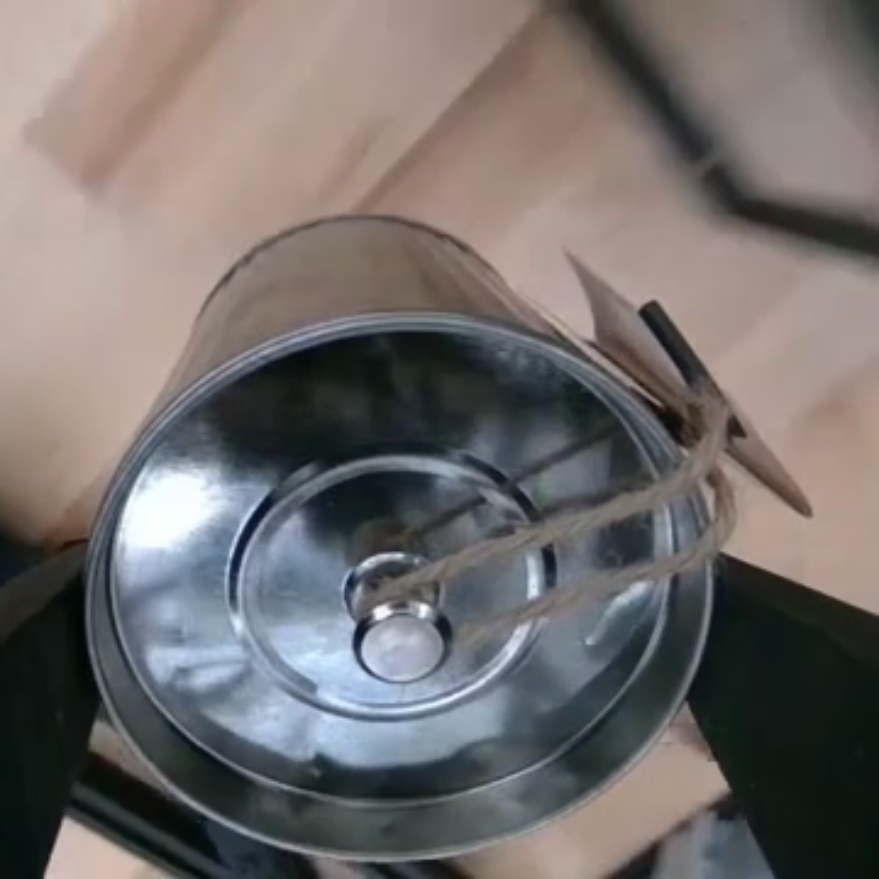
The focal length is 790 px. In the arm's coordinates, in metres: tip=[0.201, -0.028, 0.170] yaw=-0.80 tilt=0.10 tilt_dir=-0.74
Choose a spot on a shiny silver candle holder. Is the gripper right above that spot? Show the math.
Shiny silver candle holder: at (394, 535)
Spot straight below the gripper: (396, 585)
Error right in the picture ≈ -0.003 m
Error up in the picture ≈ 0.016 m
Picture right, in the arm's axes = (cos(yaw), sin(yaw)) = (cos(-0.80), sin(-0.80)) = (0.697, -0.717)
Picture up, in the arm's axes = (-sin(yaw), cos(yaw)) = (0.717, 0.697)
Move = error right × picture right + error up × picture up = -0.003 × (0.697, -0.717) + 0.016 × (0.717, 0.697) = (0.009, 0.013) m
Goal = tip + move = (0.201, -0.028) + (0.009, 0.013) = (0.210, -0.015) m
Length of the move = √(0.009² + 0.013²) = 0.016 m
Lined up (within 0.02 m)? 0.016 < 0.02, so yes
